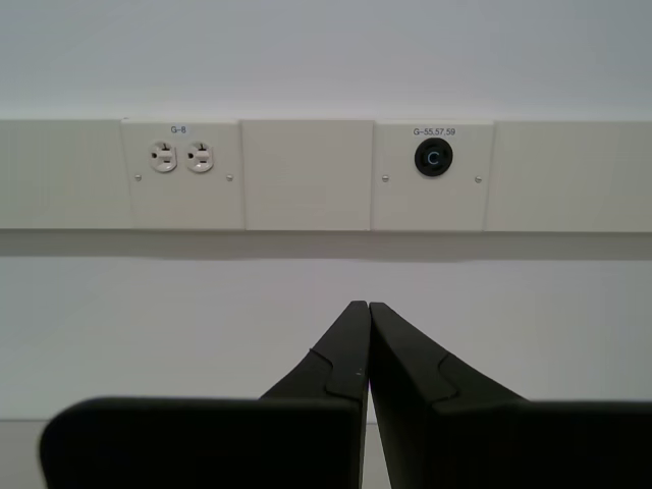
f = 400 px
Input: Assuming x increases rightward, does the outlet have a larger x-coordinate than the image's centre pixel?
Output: no
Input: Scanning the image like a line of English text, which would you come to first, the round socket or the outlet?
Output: the outlet
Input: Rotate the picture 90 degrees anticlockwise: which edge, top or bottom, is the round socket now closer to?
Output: top
